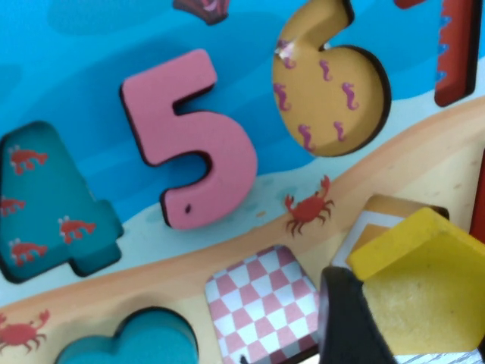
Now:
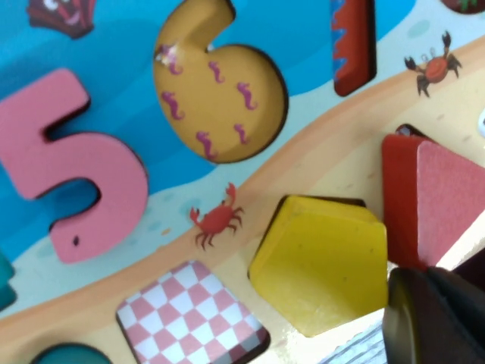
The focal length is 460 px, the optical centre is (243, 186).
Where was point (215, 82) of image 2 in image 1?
[323, 79]
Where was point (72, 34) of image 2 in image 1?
[208, 20]
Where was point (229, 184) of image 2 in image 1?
[325, 177]
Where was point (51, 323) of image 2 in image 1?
[146, 286]
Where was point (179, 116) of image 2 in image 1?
[286, 107]
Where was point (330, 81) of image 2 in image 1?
[432, 91]
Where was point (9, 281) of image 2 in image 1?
[117, 240]
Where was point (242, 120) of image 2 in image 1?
[342, 118]
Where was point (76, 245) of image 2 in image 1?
[187, 212]
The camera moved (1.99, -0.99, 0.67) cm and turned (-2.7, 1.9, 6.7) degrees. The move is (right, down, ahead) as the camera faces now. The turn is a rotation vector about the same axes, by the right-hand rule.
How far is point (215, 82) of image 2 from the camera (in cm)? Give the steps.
Same point in image 1: (323, 79)
Lens distortion: small
Without the rotation = (323, 79) rotated by (2.7, -1.9, -6.7) degrees = (294, 49)
Disparity in x = 294 − 215 = 79 px
Pixels from centre = 294 − 243 = 51 px
Depth = (focal length × move right − pixels from centre × move ahead) ÷ disparity = (460 × 1.99 − 51 × 0.67) ÷ 79 = (915.4 − 34.17) ÷ 79 = 881.23 ÷ 79 = 11.2 cm
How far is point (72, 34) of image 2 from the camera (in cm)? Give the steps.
Same point in image 1: (208, 20)
Lens distortion: small
Without the rotation = (208, 20) rotated by (2.7, -1.9, -6.7) degrees = (171, 1)
Disparity in x = 171 − 72 = 99 px
Pixels from centre = 171 − 243 = -72 px
Depth = (focal length × move right − pixels from centre × move ahead) ÷ disparity = (460 × 1.99 − (-72) × 0.67) ÷ 99 = (915.4 − (-48.24)) ÷ 99 = 963.64 ÷ 99 = 9.7 cm
